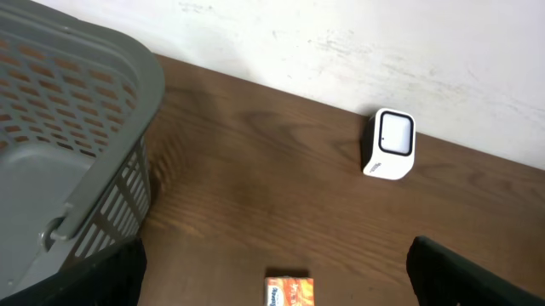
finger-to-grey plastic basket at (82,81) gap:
328 millimetres
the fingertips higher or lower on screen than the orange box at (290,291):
Higher
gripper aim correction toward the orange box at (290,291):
Right: 24 millimetres; down: 289 millimetres
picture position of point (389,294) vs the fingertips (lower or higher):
Lower
